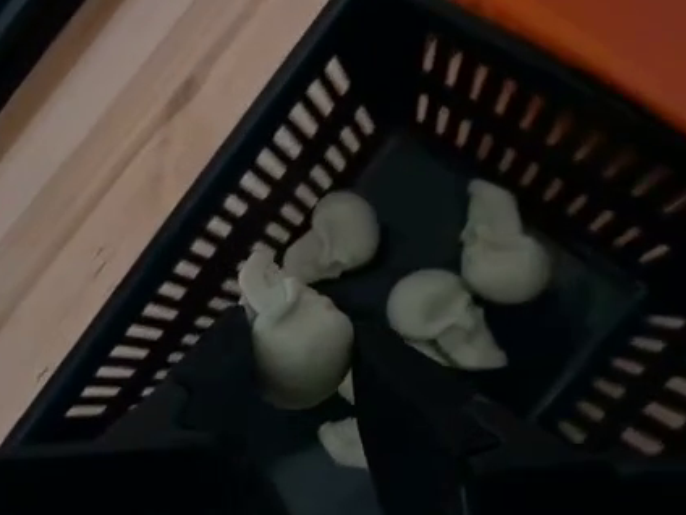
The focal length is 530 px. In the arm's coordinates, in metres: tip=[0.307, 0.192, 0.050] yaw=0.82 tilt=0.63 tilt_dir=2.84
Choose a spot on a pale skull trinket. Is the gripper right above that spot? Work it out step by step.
Pale skull trinket: at (277, 308)
Where the gripper would land: (326, 352)
Offset right in the picture ≈ -0.008 m
Offset up in the picture ≈ 0.009 m
Picture right, in the arm's axes = (cos(yaw), sin(yaw)) = (cos(0.82), sin(0.82)) = (0.682, 0.731)
Picture up, in the arm's axes = (-sin(yaw), cos(yaw)) = (-0.731, 0.682)
Move = offset right × picture right + offset up × picture up = -0.008 × (0.682, 0.731) + 0.009 × (-0.731, 0.682) = (-0.012, 0.000) m
Goal = tip + move = (0.307, 0.192) + (-0.012, 0.000) = (0.295, 0.192) m
Length of the move = √((-0.012)² + 0.000²) = 0.012 m
Lined up (within 0.02 m)? 0.012 < 0.02, so yes
